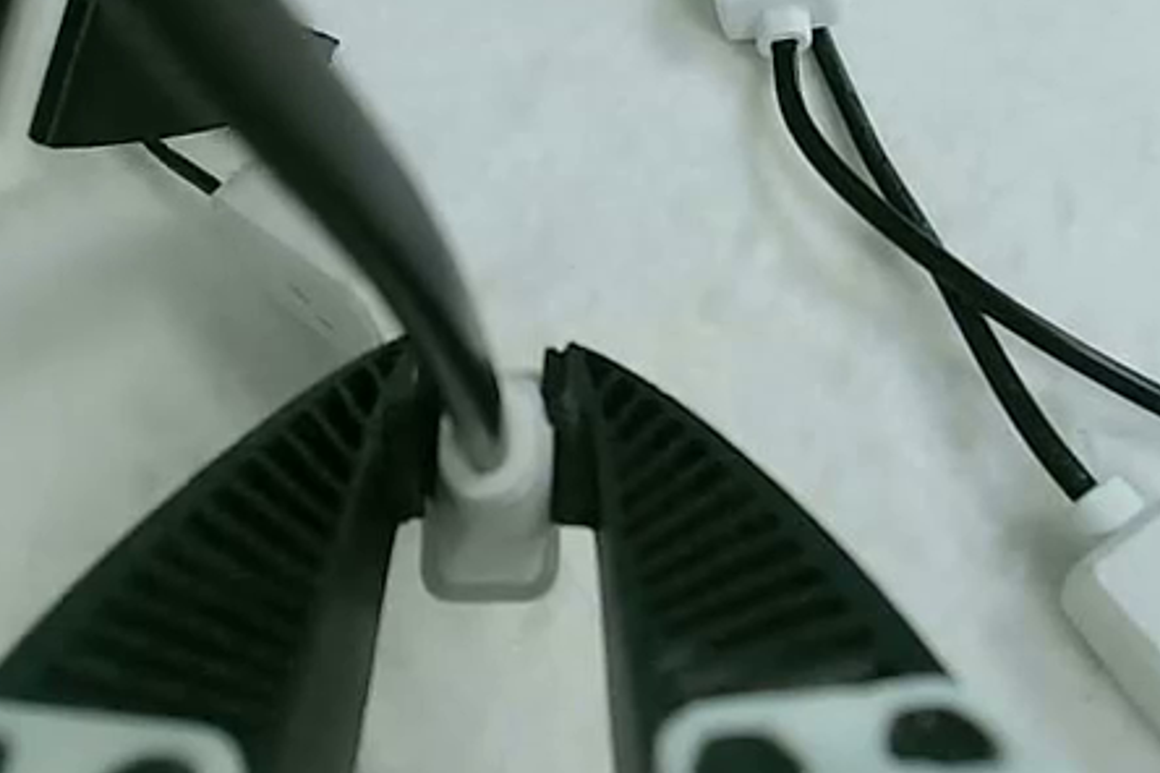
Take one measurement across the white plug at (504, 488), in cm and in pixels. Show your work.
Actual size ≈ 1.2 cm
Opposite edges: (437, 488), (549, 488)
Size in the image = 549 − 437 = 112 px
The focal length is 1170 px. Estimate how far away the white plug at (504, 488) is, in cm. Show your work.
Depth = focal length × actual size / size in the image = 1170 × 1.2 / 112 = 12.5 cm
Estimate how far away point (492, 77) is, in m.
0.263
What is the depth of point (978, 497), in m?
0.202
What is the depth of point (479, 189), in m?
0.247
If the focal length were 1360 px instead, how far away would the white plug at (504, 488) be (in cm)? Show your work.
Depth = focal length × actual size / size in the image = 1360 × 1.2 / 112 = 14.6 cm
